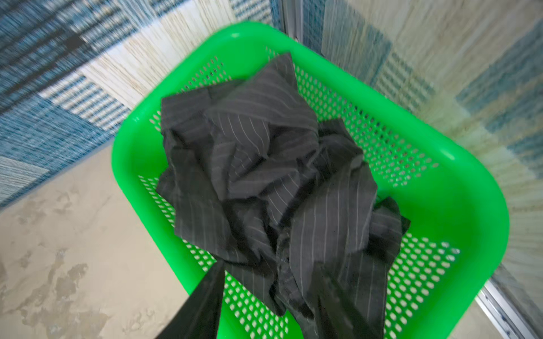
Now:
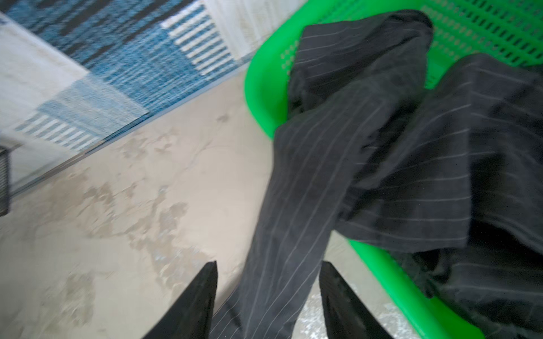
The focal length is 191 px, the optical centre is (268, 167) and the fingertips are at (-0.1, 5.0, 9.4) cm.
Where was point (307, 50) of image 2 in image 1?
[168, 117]
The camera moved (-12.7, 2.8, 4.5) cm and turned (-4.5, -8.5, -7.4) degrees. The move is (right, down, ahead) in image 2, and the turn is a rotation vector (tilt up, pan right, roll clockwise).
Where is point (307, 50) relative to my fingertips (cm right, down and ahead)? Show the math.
Match in image 1: (168, 117)
Lens distortion: small
With the camera's turn undone = (168, 117) rotated by (4.5, 8.5, 7.4) degrees = (207, 94)
Shift in x = 207 - 307 = -100 px
Pixels from centre = 207 - 268 = -61 px
Depth = (focal length * move right - pixels from centre * move ahead) / shift = (191 * (-12.7) - (-61) * 4.5) / (-100) = (-2425.7 - (-274.5)) / (-100) = -2151.2 / (-100) = 21.5 cm
Right of the camera ~ 4.4 cm
Down from the camera ~ -12.3 cm
Offset = (right, down, depth) - fingertips = (4.4, -12.3, 21.5) - (-0.1, 5.0, 9.4) = (4.5, -17.3, 12.1) cm
Between the fingers? no
